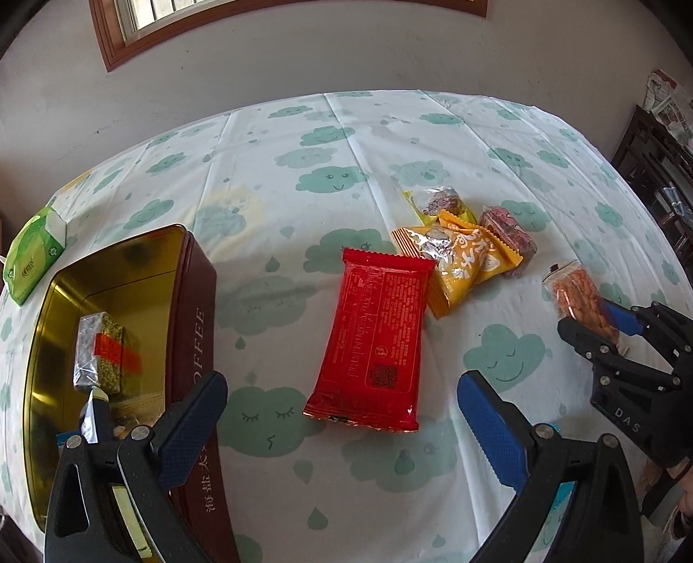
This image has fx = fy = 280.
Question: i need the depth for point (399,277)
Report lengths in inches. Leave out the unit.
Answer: 7

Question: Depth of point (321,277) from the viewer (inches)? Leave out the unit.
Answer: 8

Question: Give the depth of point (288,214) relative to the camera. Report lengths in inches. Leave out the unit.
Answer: 9

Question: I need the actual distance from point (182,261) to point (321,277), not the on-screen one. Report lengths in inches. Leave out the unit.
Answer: 4

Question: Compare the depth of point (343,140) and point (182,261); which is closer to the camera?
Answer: point (182,261)

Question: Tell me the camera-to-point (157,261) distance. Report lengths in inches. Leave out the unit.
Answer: 7

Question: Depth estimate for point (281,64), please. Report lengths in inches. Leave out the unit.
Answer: 31

